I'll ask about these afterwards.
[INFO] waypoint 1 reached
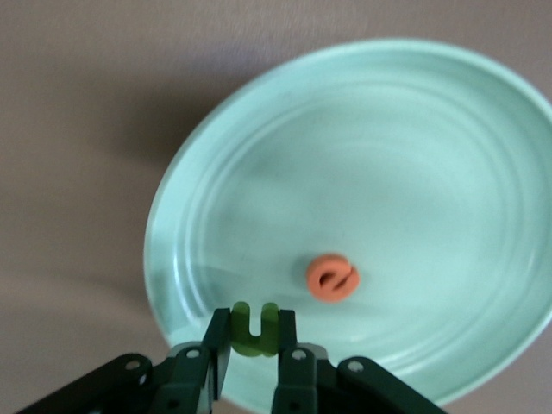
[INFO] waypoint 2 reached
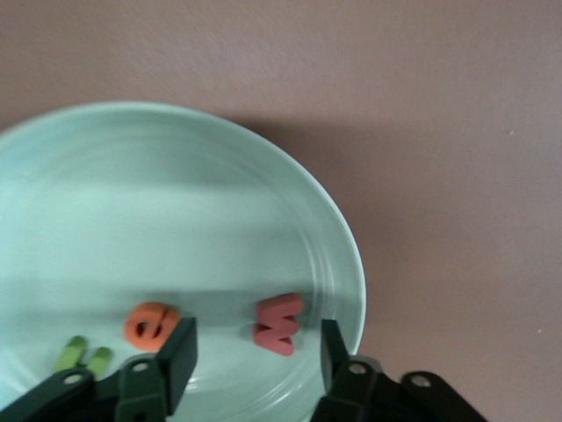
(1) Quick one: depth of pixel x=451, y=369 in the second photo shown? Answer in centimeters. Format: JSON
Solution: {"result_cm": 21.7}
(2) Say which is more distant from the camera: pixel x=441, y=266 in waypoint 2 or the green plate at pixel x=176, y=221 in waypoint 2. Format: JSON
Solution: {"result": "pixel x=441, y=266 in waypoint 2"}
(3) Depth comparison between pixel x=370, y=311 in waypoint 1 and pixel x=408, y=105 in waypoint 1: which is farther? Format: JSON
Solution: {"result": "pixel x=370, y=311 in waypoint 1"}
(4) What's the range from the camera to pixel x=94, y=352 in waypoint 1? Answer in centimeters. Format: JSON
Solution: {"result_cm": 19.8}
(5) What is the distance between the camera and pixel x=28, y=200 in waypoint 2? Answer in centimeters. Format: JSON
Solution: {"result_cm": 15.3}
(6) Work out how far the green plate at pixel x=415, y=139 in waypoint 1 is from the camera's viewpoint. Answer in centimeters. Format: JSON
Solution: {"result_cm": 15.2}
